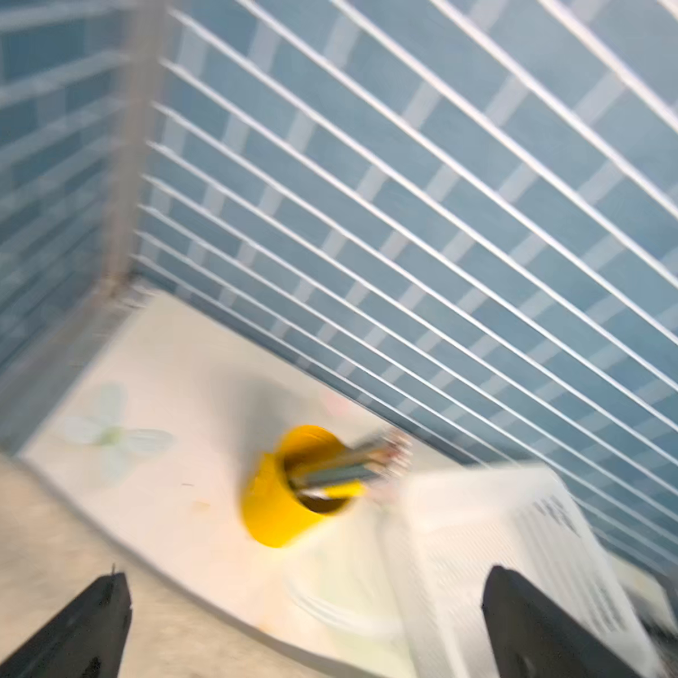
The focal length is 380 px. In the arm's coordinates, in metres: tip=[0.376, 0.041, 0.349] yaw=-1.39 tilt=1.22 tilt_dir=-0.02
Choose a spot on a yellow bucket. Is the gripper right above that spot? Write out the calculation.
Yellow bucket: pixel (292, 500)
Where the gripper would land: (117, 664)
Gap right in the picture ≈ 0.108 m
Gap up in the picture ≈ 0.113 m
Picture right, in the arm's axes = (cos(yaw), sin(yaw)) = (cos(-1.39), sin(-1.39)) = (0.180, -0.984)
Picture up, in the arm's axes = (-sin(yaw), cos(yaw)) = (0.984, 0.180)
Move = gap right × picture right + gap up × picture up = 0.108 × (0.180, -0.984) + 0.113 × (0.984, 0.180) = (0.131, -0.086) m
New position = tip + move = (0.376, 0.041) + (0.131, -0.086) = (0.507, -0.045) m
Length of the move = √(0.131² + (-0.086)²) = 0.157 m
Lined up (within 0.02 m)? 0.157 ≥ 0.02, so no
